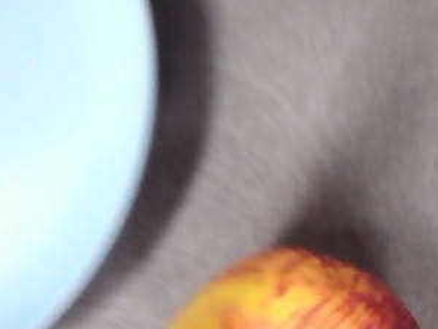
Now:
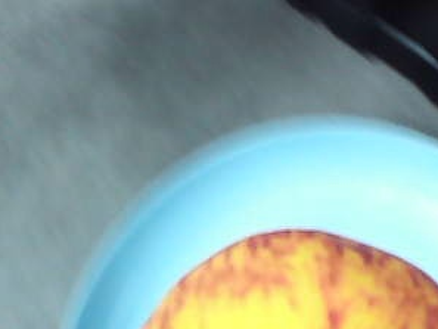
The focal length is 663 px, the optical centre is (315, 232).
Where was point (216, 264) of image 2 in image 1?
moved
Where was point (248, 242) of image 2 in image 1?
moved
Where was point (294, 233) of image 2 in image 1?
moved
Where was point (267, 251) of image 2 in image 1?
moved
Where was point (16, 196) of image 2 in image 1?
out of view
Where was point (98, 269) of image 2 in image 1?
out of view
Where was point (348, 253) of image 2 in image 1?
moved
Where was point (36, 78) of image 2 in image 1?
out of view
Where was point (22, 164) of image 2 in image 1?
out of view
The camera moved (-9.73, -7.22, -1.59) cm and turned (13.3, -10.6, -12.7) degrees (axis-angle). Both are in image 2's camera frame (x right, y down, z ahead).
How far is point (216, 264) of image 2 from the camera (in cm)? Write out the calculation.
Match in image 1: it moved, so can't triangulate
Estimated depth ≈ 9.8 cm
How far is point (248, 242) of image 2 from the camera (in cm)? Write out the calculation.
Match in image 1: it moved, so can't triangulate
Estimated depth ≈ 10.0 cm
